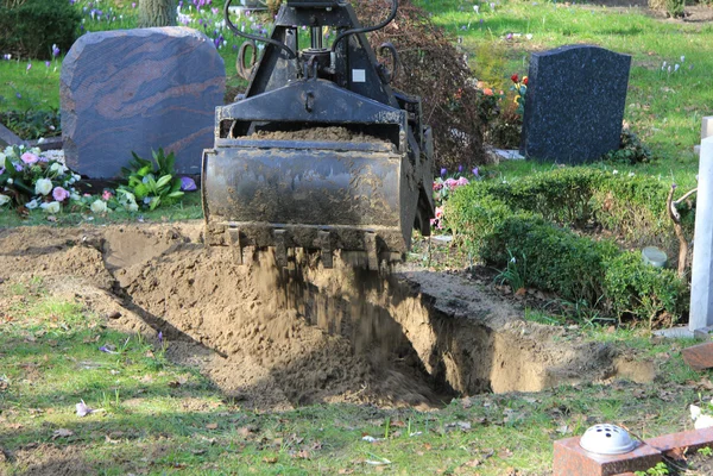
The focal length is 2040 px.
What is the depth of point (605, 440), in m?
7.664
